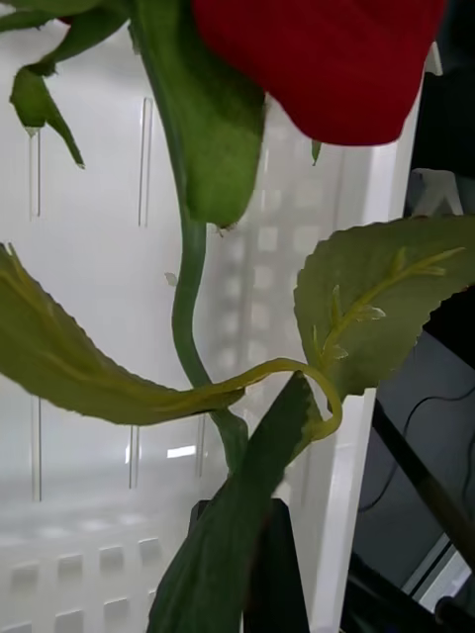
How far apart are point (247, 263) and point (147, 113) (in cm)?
11.0

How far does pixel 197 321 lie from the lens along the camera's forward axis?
0.861ft

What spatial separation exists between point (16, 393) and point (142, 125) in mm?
175

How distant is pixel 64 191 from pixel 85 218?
1.8cm

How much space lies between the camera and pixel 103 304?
23.8 centimetres

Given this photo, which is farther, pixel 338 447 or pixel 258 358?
pixel 258 358

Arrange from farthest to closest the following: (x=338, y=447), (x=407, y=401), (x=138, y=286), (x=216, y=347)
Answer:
(x=407, y=401) > (x=216, y=347) > (x=138, y=286) > (x=338, y=447)

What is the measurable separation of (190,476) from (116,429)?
2.69 inches

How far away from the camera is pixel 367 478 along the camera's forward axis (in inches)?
57.39

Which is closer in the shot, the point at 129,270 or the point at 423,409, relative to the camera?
the point at 129,270

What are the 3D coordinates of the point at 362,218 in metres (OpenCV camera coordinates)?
(0.060, -0.046, 0.179)

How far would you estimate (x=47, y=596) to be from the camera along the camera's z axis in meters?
0.222

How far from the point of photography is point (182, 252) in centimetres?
23.7

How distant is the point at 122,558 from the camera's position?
253mm

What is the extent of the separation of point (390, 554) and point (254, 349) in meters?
1.735

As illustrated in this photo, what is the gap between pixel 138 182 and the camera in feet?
0.768

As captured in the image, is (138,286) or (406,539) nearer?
(138,286)

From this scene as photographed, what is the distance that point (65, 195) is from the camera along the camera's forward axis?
220 millimetres

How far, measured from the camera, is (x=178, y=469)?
0.914 feet

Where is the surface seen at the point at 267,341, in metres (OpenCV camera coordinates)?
(0.022, 0.015, 0.248)

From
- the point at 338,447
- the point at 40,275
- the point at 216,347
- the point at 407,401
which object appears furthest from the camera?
the point at 407,401

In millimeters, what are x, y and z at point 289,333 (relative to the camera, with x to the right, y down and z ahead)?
(33, 9, 229)

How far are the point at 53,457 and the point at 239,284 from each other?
163mm
